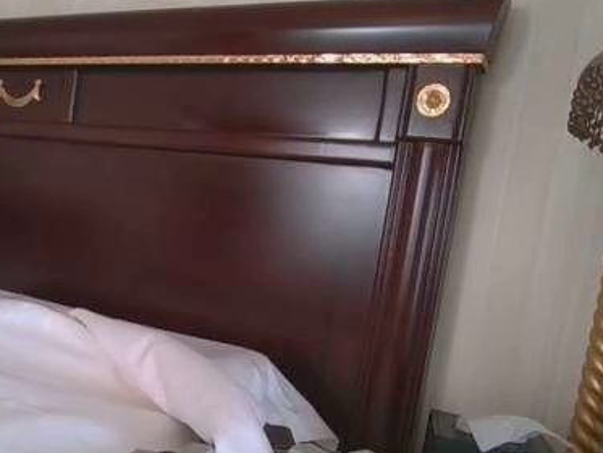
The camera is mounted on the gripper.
Measured from the camera, the surface at [181, 191] is 105.0 centimeters away.
As the crow flies, the surface at [497, 313] to the surface at [130, 59] is 71.6 centimeters.
In camera coordinates, the surface at [497, 313] has a depth of 90.0 centimeters.
The distance from the camera to the surface at [437, 65] is 88.1 centimeters.
Looking through the camera, the surface at [21, 75] is about 119.2 centimeters away.
The difference in camera distance, the surface at [168, 238] minus the surface at [489, 364], is 15.9 centimeters.
